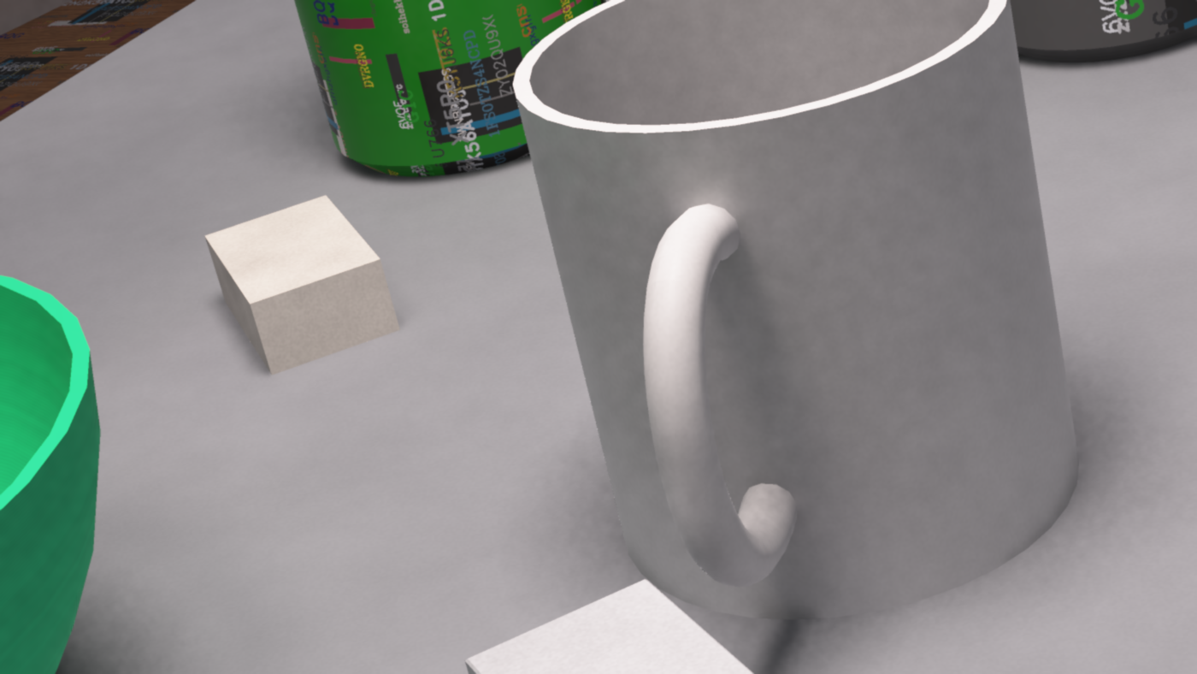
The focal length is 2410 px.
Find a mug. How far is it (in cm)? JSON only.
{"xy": [816, 294], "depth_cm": 40.2}
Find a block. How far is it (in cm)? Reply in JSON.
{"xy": [302, 284], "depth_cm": 57.1}
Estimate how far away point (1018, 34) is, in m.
0.646
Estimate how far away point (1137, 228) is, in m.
0.545
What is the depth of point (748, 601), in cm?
43.4
